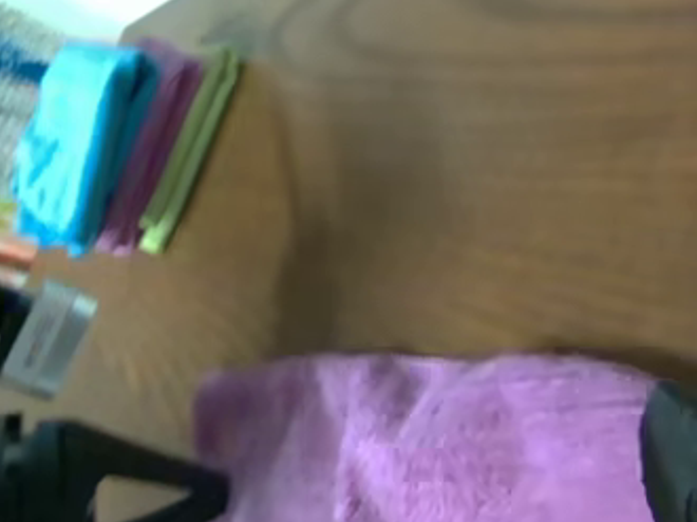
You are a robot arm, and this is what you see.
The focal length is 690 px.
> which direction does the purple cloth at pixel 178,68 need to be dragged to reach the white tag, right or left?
left
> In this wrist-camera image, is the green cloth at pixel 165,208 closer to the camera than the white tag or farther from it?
farther
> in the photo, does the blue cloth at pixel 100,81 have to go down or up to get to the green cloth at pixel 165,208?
down
